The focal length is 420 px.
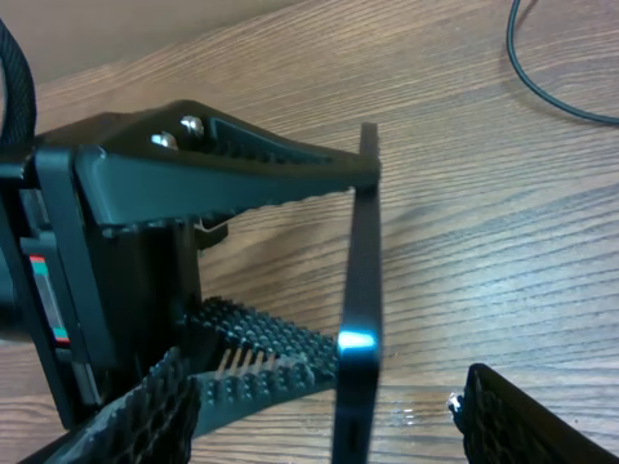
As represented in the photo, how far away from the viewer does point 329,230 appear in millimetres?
337

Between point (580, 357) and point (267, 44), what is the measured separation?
392 millimetres

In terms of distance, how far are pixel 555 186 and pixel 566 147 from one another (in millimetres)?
32

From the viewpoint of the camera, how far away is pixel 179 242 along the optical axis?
17.2 cm

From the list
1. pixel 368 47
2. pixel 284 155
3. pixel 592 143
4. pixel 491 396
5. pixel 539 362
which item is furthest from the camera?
pixel 368 47

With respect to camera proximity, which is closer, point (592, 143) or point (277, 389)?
point (277, 389)

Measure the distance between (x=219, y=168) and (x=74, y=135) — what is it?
3.7 centimetres

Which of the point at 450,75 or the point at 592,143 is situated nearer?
the point at 592,143

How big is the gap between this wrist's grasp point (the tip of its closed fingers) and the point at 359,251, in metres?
0.03

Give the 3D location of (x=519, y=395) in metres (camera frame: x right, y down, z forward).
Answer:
(0.038, 0.030, 0.074)

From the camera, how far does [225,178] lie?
0.11 m

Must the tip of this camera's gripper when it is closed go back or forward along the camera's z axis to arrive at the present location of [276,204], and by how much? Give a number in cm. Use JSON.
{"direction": "forward", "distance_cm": 2.5}

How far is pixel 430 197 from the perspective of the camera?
0.32 metres

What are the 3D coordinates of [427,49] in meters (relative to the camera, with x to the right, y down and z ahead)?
(0.105, -0.161, 0.362)

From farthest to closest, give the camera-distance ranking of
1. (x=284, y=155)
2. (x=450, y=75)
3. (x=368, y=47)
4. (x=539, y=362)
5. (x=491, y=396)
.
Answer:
1. (x=368, y=47)
2. (x=450, y=75)
3. (x=539, y=362)
4. (x=284, y=155)
5. (x=491, y=396)

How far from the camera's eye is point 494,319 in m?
0.27

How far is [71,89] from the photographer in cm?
53.0

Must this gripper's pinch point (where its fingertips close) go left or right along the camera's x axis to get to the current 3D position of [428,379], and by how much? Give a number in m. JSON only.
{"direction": "right", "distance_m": 0.074}

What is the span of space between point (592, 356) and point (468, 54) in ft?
0.82

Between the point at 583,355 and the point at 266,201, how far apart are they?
9.25 inches

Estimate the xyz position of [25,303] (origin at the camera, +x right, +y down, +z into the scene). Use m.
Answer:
(-0.083, 0.021, 0.127)

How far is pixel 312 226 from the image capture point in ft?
1.13

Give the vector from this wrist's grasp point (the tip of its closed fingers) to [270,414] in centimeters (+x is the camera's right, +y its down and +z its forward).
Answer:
(-3.4, 9.7, 20.9)

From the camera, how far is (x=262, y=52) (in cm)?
43.4

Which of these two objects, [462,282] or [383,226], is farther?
[383,226]

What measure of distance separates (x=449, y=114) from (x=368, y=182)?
0.789ft

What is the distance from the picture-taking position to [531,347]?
0.26 m
